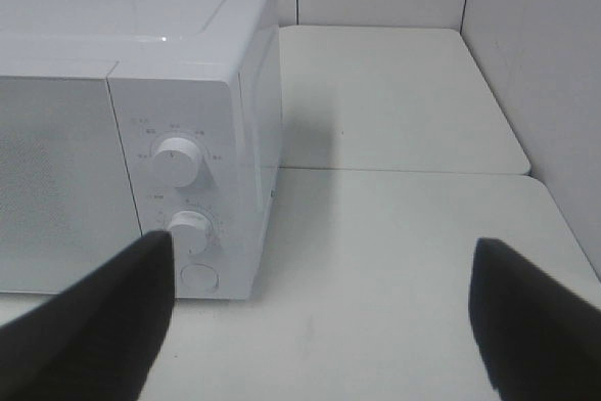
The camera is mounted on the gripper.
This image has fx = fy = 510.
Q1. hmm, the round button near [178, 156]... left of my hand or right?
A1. left

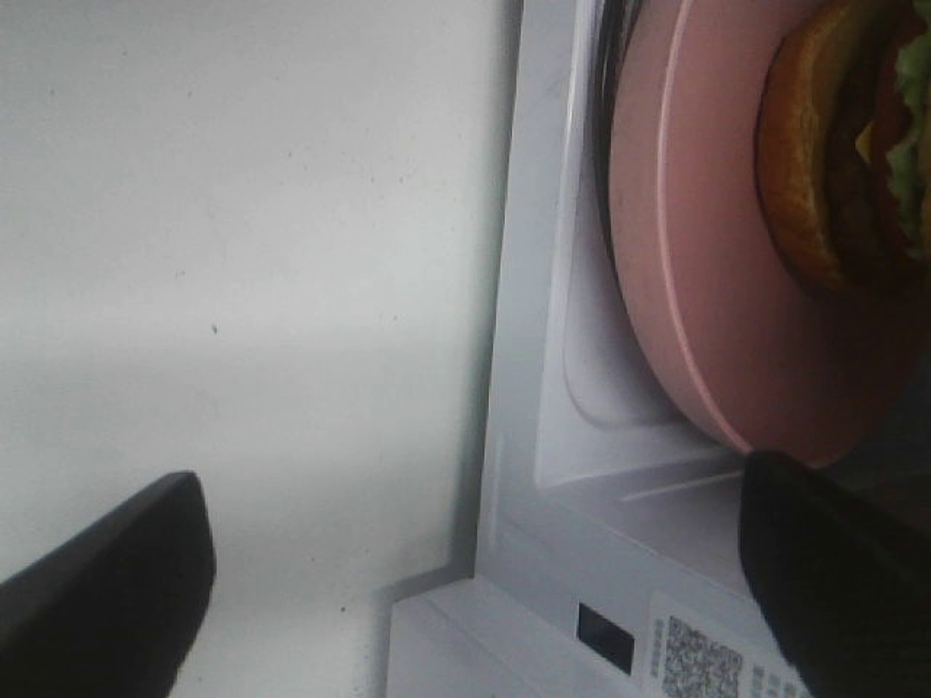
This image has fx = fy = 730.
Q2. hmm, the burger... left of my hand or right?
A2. right

